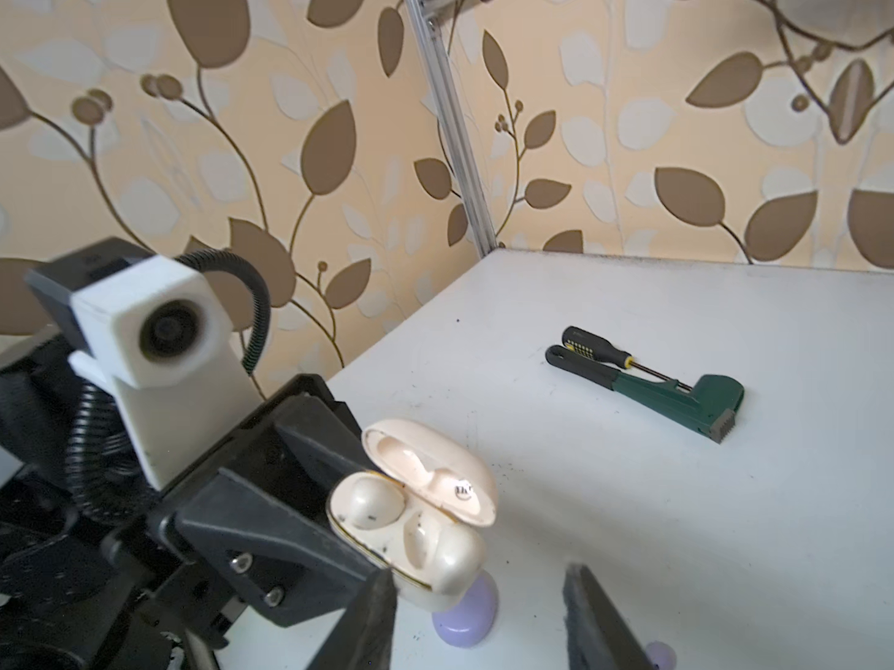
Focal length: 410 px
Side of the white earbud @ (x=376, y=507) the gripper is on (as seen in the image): right
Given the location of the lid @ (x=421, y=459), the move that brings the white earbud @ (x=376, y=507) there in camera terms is 0.014 m to the right, 0.013 m up and 0.008 m forward.
